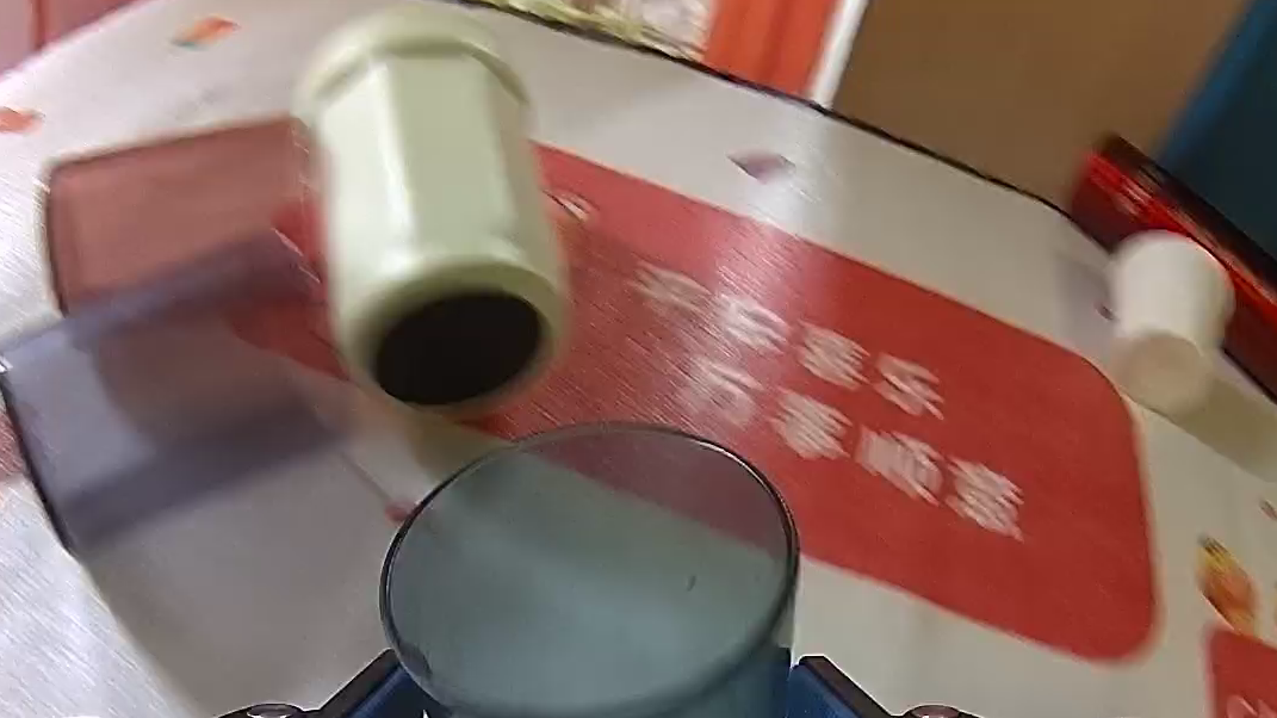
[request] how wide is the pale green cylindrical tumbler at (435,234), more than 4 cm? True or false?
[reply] True.
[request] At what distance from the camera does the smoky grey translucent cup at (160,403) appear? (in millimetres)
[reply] 217 mm.
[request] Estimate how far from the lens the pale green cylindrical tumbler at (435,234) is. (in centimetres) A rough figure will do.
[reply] 24 cm.
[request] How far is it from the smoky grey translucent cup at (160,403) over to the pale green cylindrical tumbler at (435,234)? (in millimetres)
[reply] 90 mm.
